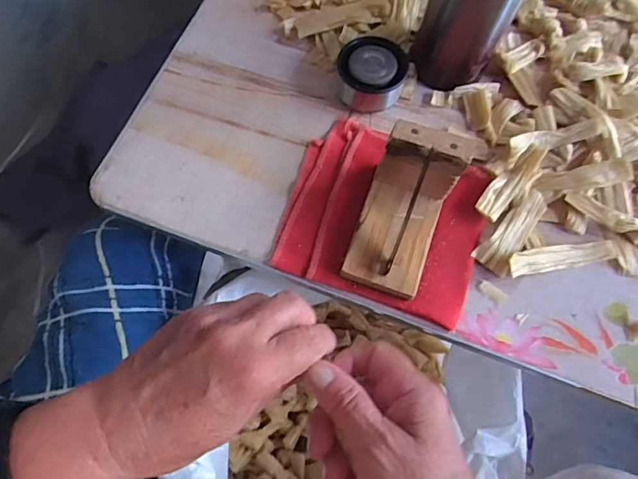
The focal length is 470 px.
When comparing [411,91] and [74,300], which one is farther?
[411,91]

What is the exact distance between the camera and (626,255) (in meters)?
0.41

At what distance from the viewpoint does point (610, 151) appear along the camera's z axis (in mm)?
431

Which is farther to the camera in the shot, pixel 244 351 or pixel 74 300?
pixel 74 300

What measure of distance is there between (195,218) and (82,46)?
922mm

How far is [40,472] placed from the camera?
20.6 cm

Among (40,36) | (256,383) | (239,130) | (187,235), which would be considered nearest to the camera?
(256,383)

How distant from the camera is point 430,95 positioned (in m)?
0.47

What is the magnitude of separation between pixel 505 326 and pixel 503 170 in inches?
5.31

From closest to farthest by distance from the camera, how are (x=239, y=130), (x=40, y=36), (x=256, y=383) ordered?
(x=256, y=383), (x=239, y=130), (x=40, y=36)

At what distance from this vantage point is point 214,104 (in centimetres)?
45.4

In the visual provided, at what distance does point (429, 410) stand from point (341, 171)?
23.6 cm

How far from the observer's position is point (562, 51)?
485 mm

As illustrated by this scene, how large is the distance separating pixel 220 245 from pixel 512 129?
28.8 cm

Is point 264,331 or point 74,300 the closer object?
point 264,331

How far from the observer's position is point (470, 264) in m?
0.40

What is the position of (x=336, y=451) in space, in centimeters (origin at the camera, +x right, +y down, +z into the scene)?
(0.9, 11.5, 25.8)

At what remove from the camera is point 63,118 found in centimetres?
86.0

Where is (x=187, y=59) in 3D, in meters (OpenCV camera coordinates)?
(-0.134, -0.183, 0.472)

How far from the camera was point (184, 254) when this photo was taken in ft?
1.63

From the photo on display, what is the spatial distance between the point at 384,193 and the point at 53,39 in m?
1.09

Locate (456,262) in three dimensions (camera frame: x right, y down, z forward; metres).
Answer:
(0.113, 0.019, 0.397)

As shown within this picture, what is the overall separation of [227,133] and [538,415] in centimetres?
75.1
